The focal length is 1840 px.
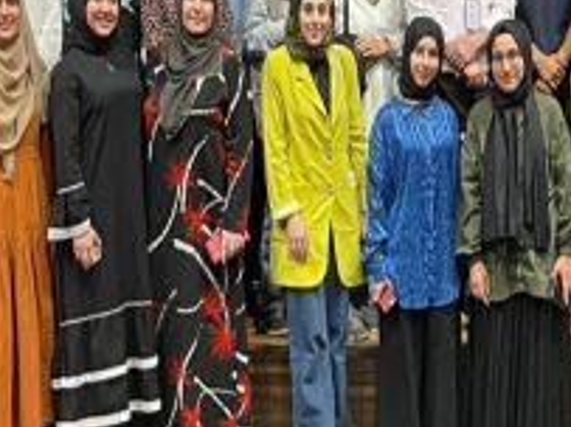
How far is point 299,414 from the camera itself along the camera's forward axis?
4.95 m

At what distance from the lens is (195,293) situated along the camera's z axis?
487cm

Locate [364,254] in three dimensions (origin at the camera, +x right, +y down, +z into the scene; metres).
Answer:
(0.21, 0.11, 4.88)

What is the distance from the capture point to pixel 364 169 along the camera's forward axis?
4.90m

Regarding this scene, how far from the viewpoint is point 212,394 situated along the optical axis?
4.93m

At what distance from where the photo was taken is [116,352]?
4806 mm

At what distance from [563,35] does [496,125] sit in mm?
504

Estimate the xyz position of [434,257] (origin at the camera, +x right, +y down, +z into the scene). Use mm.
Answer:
(391, 114, 4829)

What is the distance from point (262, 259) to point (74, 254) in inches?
28.3

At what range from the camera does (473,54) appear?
16.2ft

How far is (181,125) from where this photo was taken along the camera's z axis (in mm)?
4772

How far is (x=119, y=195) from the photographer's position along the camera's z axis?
4.78 meters

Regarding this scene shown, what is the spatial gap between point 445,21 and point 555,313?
85 cm

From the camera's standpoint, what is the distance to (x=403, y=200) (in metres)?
4.82

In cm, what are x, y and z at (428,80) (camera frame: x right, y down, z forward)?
(37, -35, 477)

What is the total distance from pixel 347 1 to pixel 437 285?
818mm

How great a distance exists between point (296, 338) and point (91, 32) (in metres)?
0.97

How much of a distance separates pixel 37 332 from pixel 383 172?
992 mm
